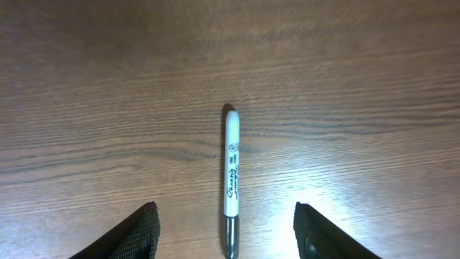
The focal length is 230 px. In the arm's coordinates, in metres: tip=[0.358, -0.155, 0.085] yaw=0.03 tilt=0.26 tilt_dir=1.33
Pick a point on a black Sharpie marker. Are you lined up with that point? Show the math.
Black Sharpie marker: pixel (232, 123)
Going straight down, the gripper lands at: (219, 150)
Gap right in the picture ~ 0.010 m
Gap up in the picture ~ 0.023 m
Picture right, in the arm's axes = (cos(yaw), sin(yaw)) = (cos(0.03), sin(0.03)) = (1.000, 0.030)
Picture up, in the arm's axes = (-sin(yaw), cos(yaw)) = (-0.030, 1.000)
Move = gap right * picture right + gap up * picture up = 0.010 * (1.000, 0.030) + 0.023 * (-0.030, 1.000) = (0.009, 0.023) m
Goal = tip + move = (0.358, -0.155) + (0.009, 0.023) = (0.367, -0.132) m
Distance to move = sqrt(0.009**2 + 0.023**2) = 0.025 m
Lined up (within 0.02 m)? 0.025 >= 0.02, so no
